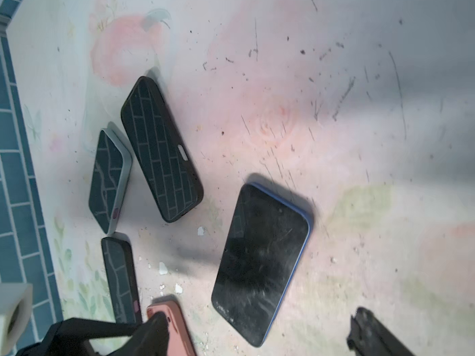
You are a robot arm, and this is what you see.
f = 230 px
Give the straight-line distance between the phone at pixel (260, 260) and the tool tip. No need to be exact.
Answer:
0.11 m.
